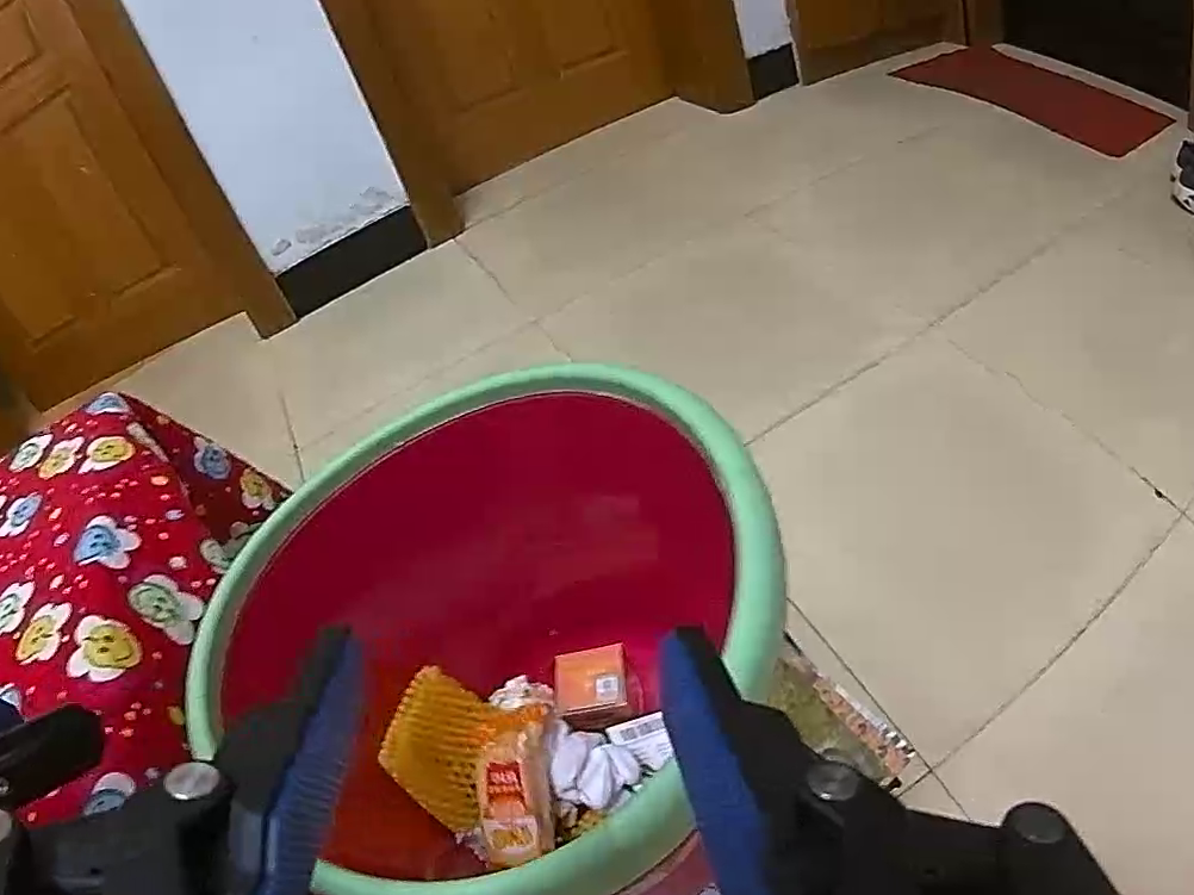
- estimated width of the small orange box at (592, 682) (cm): 4.6
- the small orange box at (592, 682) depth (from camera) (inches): 17.2
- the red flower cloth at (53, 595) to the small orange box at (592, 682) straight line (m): 0.314
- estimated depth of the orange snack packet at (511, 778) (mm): 389
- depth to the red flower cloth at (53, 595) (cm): 30.9
